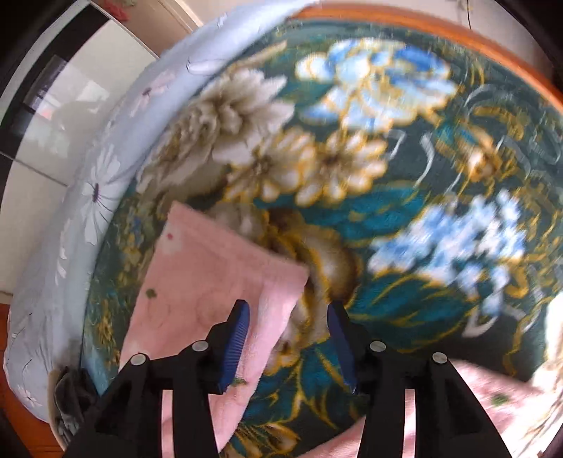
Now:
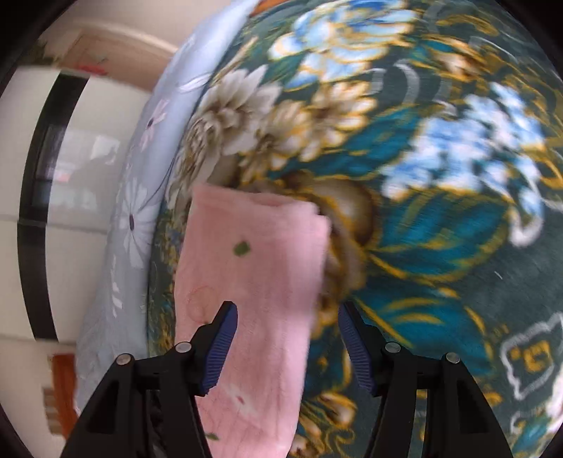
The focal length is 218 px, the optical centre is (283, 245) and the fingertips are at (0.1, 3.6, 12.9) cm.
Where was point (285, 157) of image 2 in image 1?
[278, 190]
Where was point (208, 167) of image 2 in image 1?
[192, 165]
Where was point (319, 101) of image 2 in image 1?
[332, 146]
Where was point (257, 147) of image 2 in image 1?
[251, 165]
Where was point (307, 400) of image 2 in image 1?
[252, 426]
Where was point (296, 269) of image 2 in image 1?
[266, 313]
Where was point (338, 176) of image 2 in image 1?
[329, 232]
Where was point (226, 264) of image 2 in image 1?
[193, 283]
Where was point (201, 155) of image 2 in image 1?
[188, 148]
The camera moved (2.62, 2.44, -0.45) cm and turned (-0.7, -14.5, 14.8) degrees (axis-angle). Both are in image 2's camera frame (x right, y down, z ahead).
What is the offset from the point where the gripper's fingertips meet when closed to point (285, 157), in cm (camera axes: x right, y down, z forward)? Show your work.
In image 1: (278, 190)
Lens distortion: small
Corrected for the turn = (278, 190) rotated by (0.7, 14.5, -14.8) degrees = (319, 182)
Disparity in x = 319 - 285 = 34 px
Pixels from centre = 319 - 283 = 36 px
Depth = (focal length × move right - pixels from centre × move ahead) / disparity = (218 × 2.62 - 36 × (-0.45)) / 34 = (571.16 - (-16.2)) / 34 = 587.36 / 34 = 17.3 cm
Right of the camera ≈ 0.1 cm
Down from the camera ≈ -7.4 cm
Offset = (right, down, depth) - fingertips = (0.1, -7.4, 17.3) - (0.1, 3.6, 12.9) = (0.0, -11.0, 4.4) cm
If I closed now, would that point be between the fingertips? no
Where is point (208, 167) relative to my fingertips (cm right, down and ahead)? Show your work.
In image 1: (192, 165)
Lens distortion: too large to triangulate
Depth ≈ 24.0 cm
Right of the camera ≈ -9.1 cm
Down from the camera ≈ -9.4 cm
Offset = (right, down, depth) - fingertips = (-9.1, -9.4, 24.0) - (0.1, 3.6, 12.9) = (-9.2, -13.0, 11.1) cm
If I closed now, would that point be between the fingertips? no
